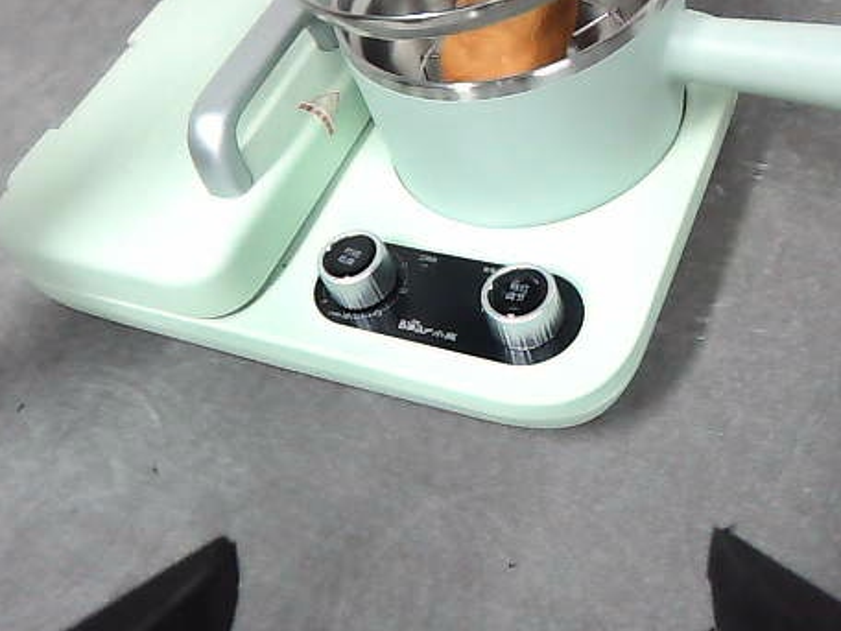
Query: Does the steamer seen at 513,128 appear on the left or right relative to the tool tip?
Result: right
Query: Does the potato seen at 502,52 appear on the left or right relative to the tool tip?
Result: right
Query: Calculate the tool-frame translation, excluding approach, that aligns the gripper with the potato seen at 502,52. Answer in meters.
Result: right 0.01m, up 0.07m
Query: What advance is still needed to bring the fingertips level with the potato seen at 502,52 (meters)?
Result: 0.27m
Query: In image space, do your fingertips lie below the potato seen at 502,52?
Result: yes
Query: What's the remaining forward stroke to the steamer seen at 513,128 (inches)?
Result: 10in
